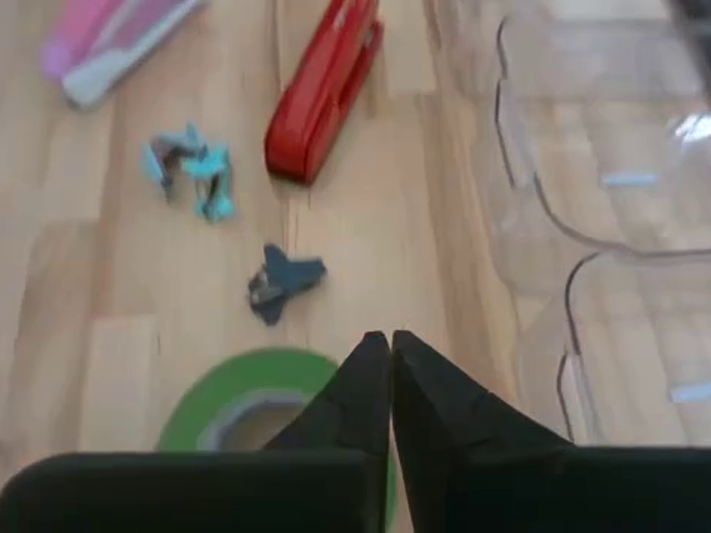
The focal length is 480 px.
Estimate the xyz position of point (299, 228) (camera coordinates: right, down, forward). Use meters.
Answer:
(-0.042, -0.028, 0.360)

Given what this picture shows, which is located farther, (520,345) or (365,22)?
(365,22)

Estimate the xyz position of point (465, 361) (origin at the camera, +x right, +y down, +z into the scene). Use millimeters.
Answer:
(75, 65, 326)

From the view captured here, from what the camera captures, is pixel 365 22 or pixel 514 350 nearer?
pixel 514 350

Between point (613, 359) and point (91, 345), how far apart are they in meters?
0.36

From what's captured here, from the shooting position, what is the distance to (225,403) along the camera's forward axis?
0.868ft

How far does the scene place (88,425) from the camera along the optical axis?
0.30 metres

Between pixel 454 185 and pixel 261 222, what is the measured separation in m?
0.15

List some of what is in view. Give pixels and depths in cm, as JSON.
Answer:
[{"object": "green roll", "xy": [246, 409], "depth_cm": 26.5}]

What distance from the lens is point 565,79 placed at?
42.5 cm

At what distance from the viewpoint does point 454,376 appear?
3.18 inches

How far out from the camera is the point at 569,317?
1.110ft

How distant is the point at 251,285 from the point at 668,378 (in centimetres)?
29.3

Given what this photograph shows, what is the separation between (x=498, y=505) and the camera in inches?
1.99

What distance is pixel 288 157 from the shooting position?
0.35m

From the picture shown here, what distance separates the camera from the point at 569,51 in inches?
17.24

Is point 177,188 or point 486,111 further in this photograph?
point 486,111

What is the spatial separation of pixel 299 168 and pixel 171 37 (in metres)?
0.20
